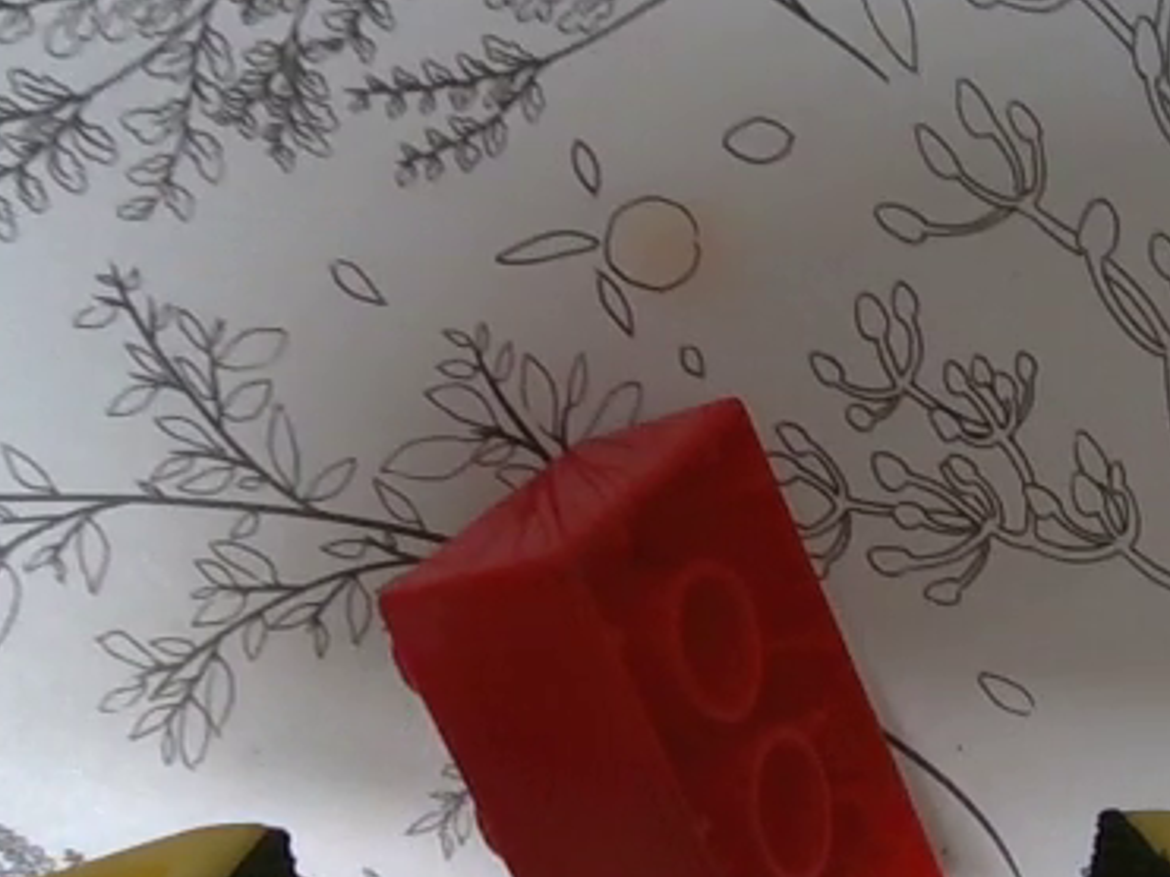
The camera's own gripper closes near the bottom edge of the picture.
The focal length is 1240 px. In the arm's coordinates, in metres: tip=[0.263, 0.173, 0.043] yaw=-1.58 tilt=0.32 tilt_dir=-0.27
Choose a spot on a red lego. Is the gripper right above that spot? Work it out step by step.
Red lego: pixel (625, 660)
Spot straight below the gripper: (696, 875)
Error right in the picture ≈ -0.005 m
Error up in the picture ≈ 0.018 m
Picture right, in the arm's axes = (cos(yaw), sin(yaw)) = (cos(-1.58), sin(-1.58)) = (-0.009, -1.000)
Picture up, in the arm's axes = (-sin(yaw), cos(yaw)) = (1.000, -0.009)
Move = error right · picture right + error up · picture up = -0.005 · (-0.009, -1.000) + 0.018 · (1.000, -0.009) = (0.018, 0.005) m
Target = tip + move = (0.263, 0.173) + (0.018, 0.005) = (0.281, 0.178) m
Distance to move = √(0.018² + 0.005²) = 0.019 m
Lined up (within 0.02 m)? 0.019 < 0.02, so yes
